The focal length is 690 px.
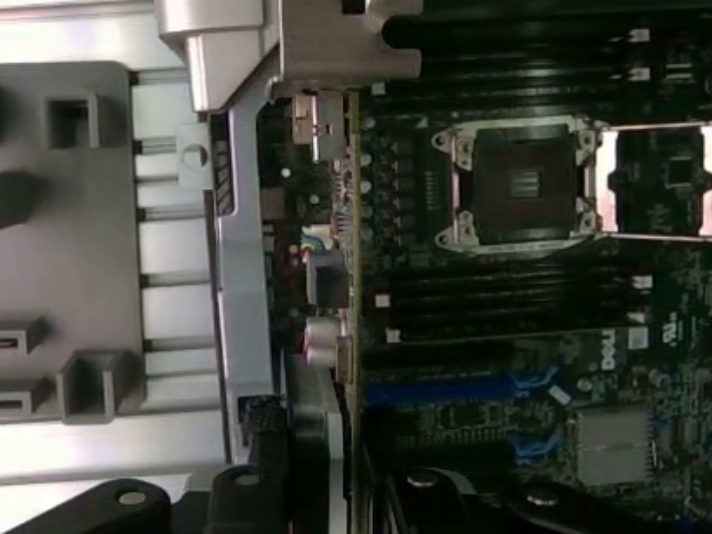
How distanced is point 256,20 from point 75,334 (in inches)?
9.90

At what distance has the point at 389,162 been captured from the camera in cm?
38.5

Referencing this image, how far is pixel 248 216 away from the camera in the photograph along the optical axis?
24.9cm

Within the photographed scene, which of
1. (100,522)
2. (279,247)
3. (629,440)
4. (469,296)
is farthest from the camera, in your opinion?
(629,440)

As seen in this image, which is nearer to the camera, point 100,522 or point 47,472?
point 100,522

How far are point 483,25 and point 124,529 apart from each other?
346 millimetres

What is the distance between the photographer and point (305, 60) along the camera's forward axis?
0.13m

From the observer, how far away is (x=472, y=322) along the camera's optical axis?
40.5 cm

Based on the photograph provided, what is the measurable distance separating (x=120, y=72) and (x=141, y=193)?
7.1cm

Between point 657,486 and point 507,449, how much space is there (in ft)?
0.32

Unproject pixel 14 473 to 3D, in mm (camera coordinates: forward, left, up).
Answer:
(411, 211, -129)

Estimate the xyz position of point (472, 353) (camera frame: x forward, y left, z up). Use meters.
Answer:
(0.410, -0.066, -0.050)

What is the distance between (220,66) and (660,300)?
31.0 cm

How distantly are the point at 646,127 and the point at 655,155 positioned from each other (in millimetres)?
19

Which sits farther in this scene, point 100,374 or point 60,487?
point 60,487

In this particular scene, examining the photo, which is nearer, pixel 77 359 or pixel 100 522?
pixel 100 522

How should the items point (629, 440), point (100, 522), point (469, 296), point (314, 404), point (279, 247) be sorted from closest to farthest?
point (100, 522)
point (314, 404)
point (279, 247)
point (469, 296)
point (629, 440)

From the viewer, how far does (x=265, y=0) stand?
0.22 meters

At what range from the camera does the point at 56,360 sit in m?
0.40

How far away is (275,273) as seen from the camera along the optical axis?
1.241ft

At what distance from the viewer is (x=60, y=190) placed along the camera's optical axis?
1.244ft

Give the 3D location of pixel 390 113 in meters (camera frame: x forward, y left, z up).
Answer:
(0.381, -0.019, 0.085)

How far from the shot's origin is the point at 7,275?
38.4 centimetres
